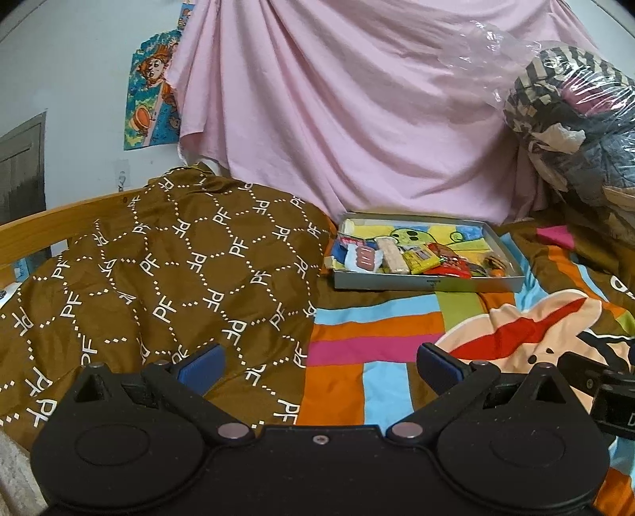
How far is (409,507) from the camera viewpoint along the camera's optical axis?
38 mm

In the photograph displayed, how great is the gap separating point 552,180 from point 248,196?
0.692m

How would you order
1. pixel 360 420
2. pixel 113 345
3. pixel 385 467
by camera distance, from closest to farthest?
pixel 385 467, pixel 113 345, pixel 360 420

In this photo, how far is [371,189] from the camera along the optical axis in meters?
0.655

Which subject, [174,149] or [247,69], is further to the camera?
[174,149]

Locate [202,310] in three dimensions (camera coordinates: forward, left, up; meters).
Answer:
(0.379, 0.161, -0.049)

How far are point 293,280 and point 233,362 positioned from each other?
16.0 cm

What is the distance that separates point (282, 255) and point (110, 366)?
1.011 feet

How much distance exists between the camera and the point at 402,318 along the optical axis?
17.27 inches

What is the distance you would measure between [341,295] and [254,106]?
0.477m

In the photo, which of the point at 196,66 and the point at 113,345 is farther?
the point at 196,66

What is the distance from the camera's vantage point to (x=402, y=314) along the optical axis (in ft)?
1.459

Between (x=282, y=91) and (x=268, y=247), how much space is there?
0.389 meters

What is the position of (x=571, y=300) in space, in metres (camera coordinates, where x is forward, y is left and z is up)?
(0.373, -0.428, -0.046)

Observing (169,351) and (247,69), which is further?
(247,69)

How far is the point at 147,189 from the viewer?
479 millimetres

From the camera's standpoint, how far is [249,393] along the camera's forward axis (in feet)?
0.991

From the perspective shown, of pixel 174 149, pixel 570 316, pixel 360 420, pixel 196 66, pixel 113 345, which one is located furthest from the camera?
pixel 174 149

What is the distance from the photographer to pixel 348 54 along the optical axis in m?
0.571

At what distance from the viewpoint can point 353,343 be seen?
40.5 cm

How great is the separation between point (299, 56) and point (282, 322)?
0.641 m

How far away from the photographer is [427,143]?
0.646 m

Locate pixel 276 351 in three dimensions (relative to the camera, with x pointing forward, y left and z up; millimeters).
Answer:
(370, 57, -99)
